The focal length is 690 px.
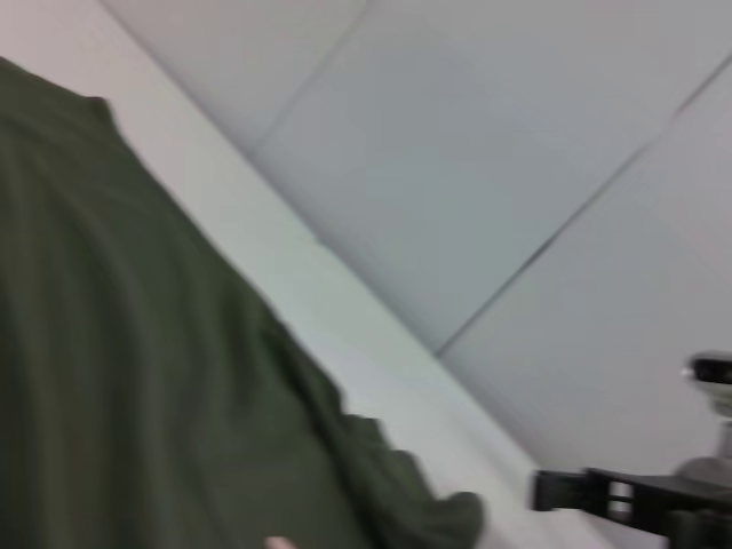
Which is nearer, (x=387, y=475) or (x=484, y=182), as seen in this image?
(x=387, y=475)

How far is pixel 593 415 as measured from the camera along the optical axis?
825 millimetres

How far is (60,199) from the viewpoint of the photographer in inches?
18.72

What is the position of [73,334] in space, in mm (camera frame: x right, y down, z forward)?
(-149, 29, 367)

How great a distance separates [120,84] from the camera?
2.729ft

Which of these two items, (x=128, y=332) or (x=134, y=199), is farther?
(x=134, y=199)

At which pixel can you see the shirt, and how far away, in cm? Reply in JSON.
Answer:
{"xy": [116, 344], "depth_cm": 38.1}

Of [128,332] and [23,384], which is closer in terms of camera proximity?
[23,384]

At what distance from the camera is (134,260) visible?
19.18 inches

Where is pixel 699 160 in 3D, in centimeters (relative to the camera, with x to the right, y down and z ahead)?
(38.7, -13.5, 80.0)

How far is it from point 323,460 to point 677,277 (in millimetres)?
540

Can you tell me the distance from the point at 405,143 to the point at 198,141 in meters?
0.267

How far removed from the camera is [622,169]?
82.7 centimetres

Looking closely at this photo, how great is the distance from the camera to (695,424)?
79.2 cm

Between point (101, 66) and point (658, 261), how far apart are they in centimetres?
68.6

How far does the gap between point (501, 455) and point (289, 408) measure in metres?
0.385

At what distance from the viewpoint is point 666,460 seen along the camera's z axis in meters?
0.797

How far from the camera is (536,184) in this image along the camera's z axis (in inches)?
33.79
